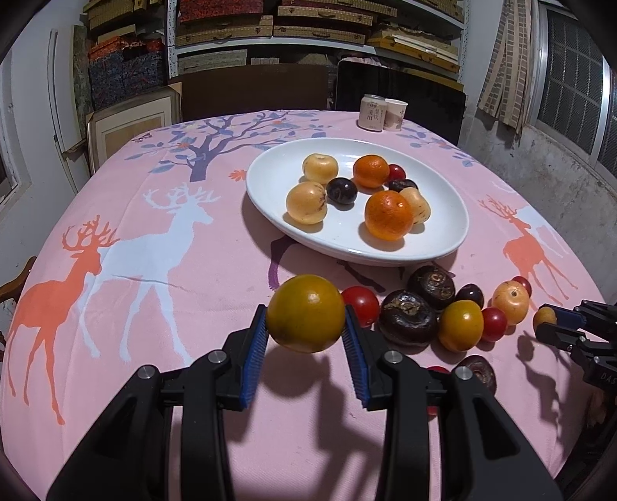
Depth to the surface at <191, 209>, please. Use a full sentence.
Looking through the camera, the surface at <191, 209> is about 24.8 cm away.

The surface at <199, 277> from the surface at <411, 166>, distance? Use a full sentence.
A straight line from the surface at <199, 277> to the surface at <411, 166> would be 31.9 cm long.

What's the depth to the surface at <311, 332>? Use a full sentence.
Looking through the camera, the surface at <311, 332> is about 9.6 cm away.

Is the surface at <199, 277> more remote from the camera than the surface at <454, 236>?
no

